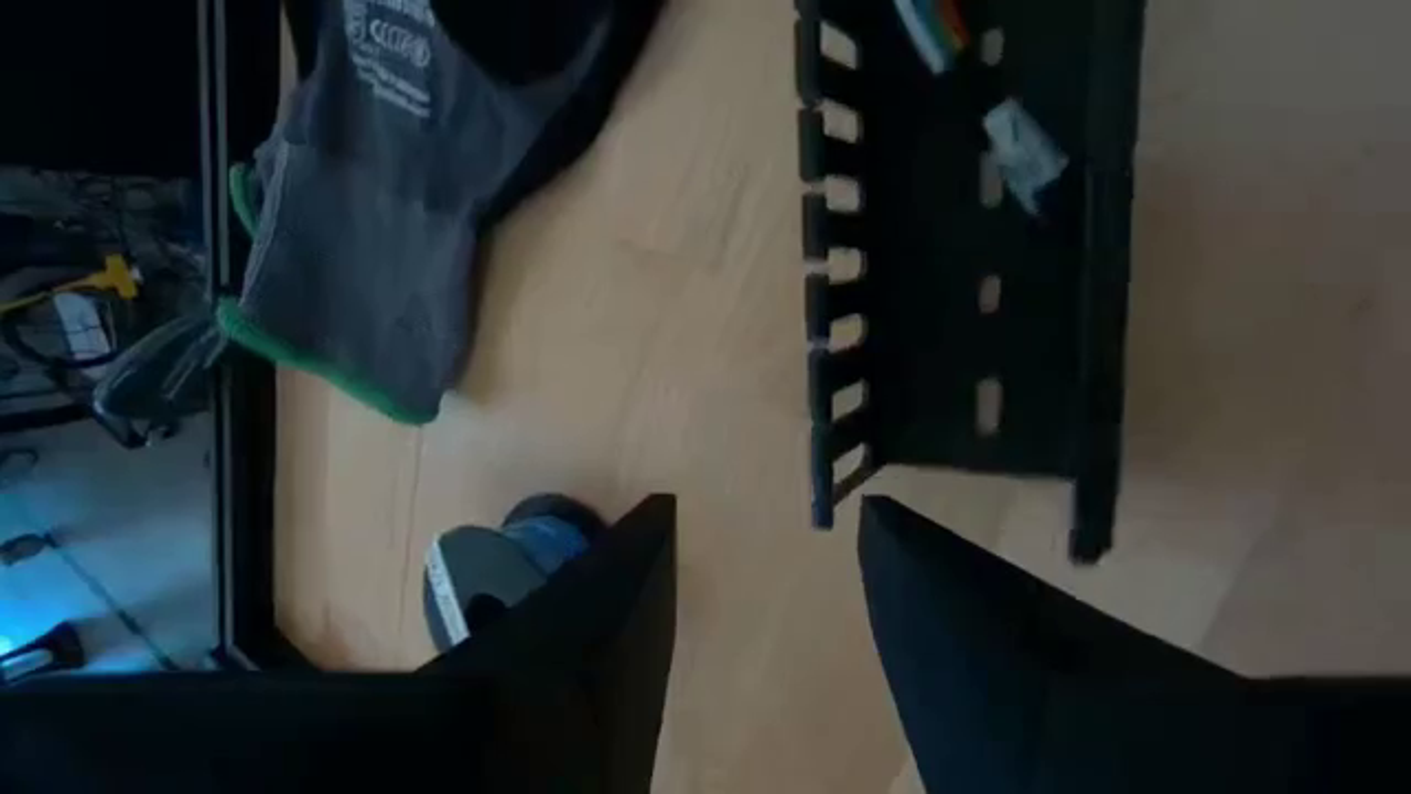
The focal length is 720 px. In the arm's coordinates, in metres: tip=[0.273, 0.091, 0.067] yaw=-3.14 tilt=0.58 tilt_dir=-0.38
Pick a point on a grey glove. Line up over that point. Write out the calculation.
Grey glove: at (362, 252)
Going straight down, the gripper lands at: (903, 450)
Gap right in the picture: about -0.174 m
Gap up in the picture: about 0.050 m
Picture right, in the arm's axes = (cos(yaw), sin(yaw)) = (cos(-3.14), sin(-3.14)) = (-1.000, -0.002)
Picture up, in the arm's axes = (-sin(yaw), cos(yaw)) = (0.002, -1.000)
Move = gap right * picture right + gap up * picture up = -0.174 * (-1.000, -0.002) + 0.050 * (0.002, -1.000) = (0.174, -0.050) m
Target = tip + move = (0.273, 0.091) + (0.174, -0.050) = (0.447, 0.041) m
Distance to move = sqrt(0.174^2 + (-0.050)^2) = 0.181 m
Lined up to begin with (within 0.02 m)? 0.181 >= 0.02, so no
